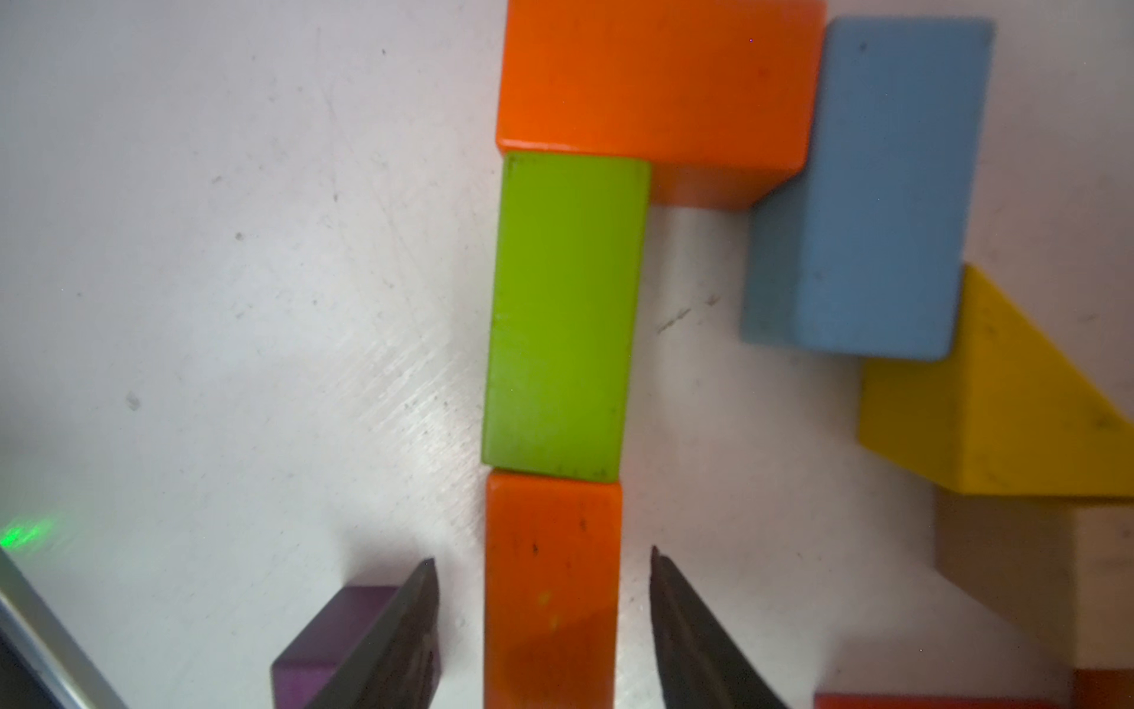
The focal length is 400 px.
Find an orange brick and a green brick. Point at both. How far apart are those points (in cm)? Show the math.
Orange brick: pixel (553, 582), depth: about 8.6 cm
Green brick: pixel (564, 314), depth: about 8.3 cm
Difference across the image: about 5.4 cm
Depth difference = 8.6 - 8.3 = 0.3 cm
Total distance = sqrt(difference across the image^2 + depth difference^2) = sqrt(5.4^2 + 0.3^2) = 5.4 cm
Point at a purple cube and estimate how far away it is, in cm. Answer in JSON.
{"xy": [330, 638], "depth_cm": 10.2}
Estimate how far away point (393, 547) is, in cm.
12.2
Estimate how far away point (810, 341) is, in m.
0.08
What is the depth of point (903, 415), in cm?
9.0
